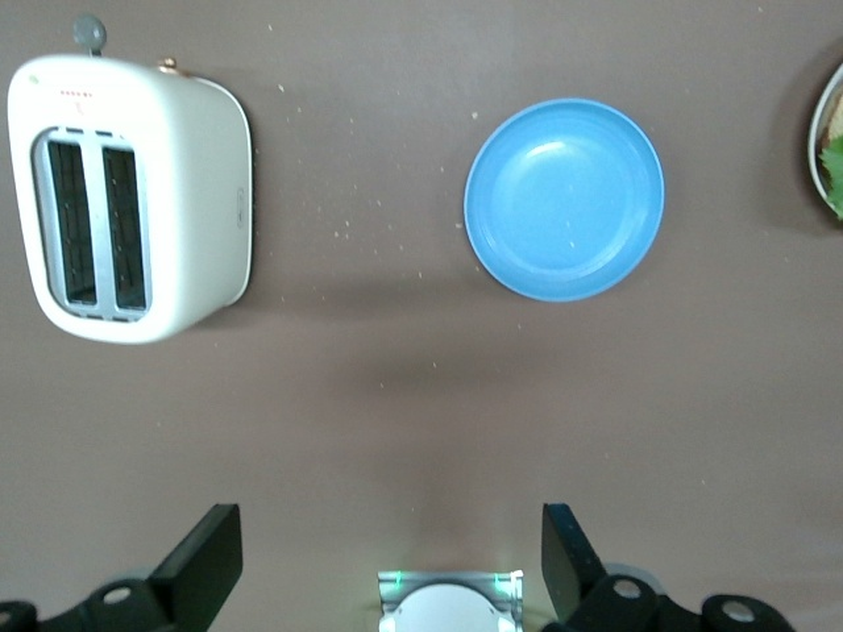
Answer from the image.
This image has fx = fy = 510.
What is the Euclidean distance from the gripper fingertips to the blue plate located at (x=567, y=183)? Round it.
44 cm
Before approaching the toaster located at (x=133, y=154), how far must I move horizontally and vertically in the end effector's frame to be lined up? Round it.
left: 23 cm and up: 18 cm
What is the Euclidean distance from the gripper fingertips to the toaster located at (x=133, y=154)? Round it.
39 cm
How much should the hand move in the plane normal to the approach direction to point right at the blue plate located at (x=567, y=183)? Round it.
right: 15 cm and up: 17 cm
